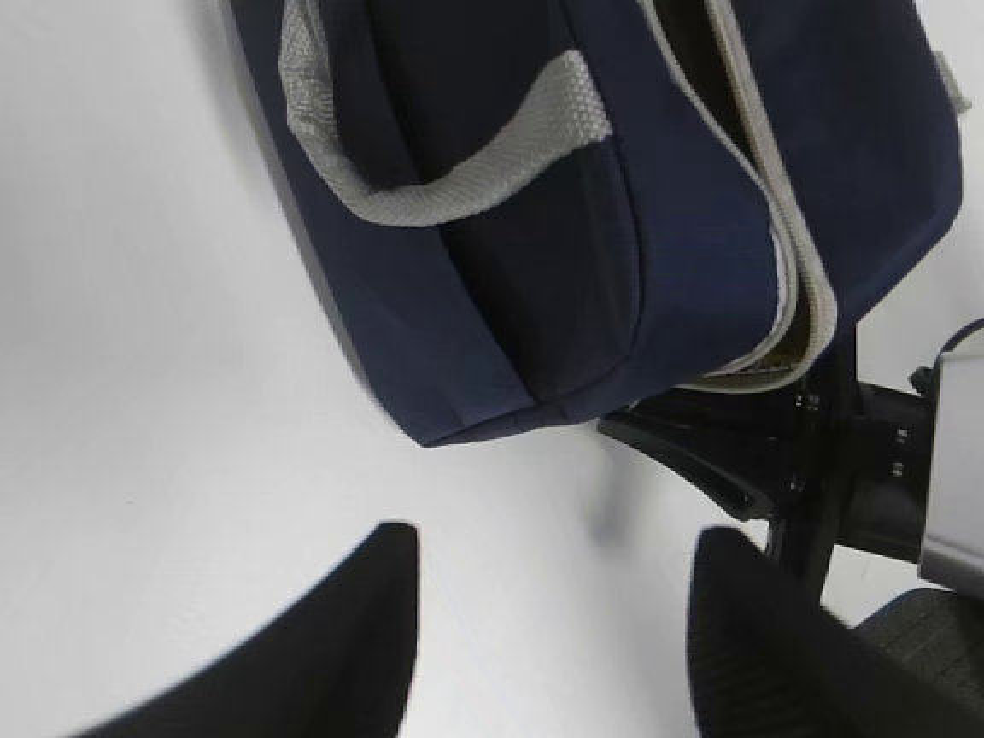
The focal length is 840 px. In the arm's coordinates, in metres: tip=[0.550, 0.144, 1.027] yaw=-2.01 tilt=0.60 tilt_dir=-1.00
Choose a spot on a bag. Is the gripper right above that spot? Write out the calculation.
Bag: pixel (661, 222)
Spot straight below the gripper: (346, 528)
Offset right in the image ≈ 0.043 m
Offset up in the image ≈ 0.078 m
Image right, in the arm's axes = (cos(yaw), sin(yaw)) = (cos(-2.01), sin(-2.01)) = (-0.425, -0.905)
Image up, in the arm's axes = (-sin(yaw), cos(yaw)) = (0.905, -0.425)
Move = offset right × image right + offset up × image up = 0.043 × (-0.425, -0.905) + 0.078 × (0.905, -0.425) = (0.052, -0.072) m
New position = tip + move = (0.550, 0.144) + (0.052, -0.072) = (0.602, 0.072) m
Length of the move = √(0.052² + (-0.072)²) = 0.089 m
Lined up (within 0.02 m)? 0.089 ≥ 0.02, so no
